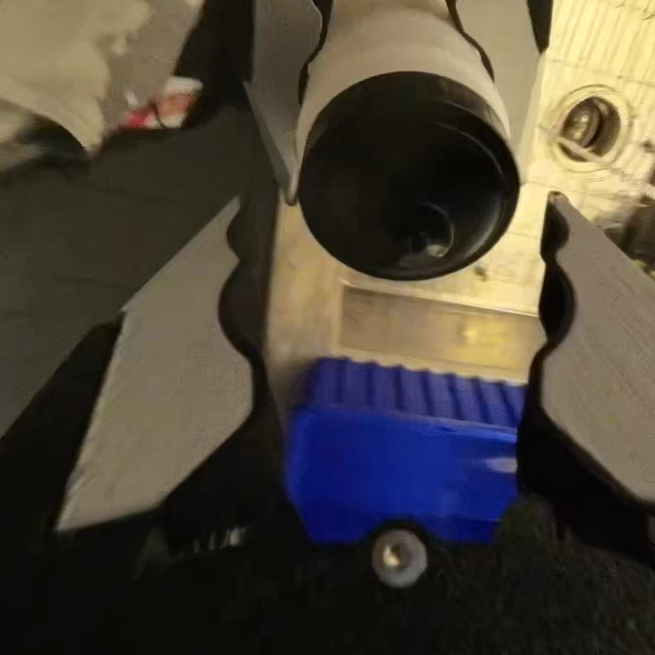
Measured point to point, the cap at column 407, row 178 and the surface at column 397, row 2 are 9.1 cm apart.
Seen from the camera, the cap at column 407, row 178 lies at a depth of 12.9 cm.
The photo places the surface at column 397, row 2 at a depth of 16.6 cm.
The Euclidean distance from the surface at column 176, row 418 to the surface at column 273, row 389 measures 54.2 cm.
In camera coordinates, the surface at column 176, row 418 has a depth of 7.9 cm.
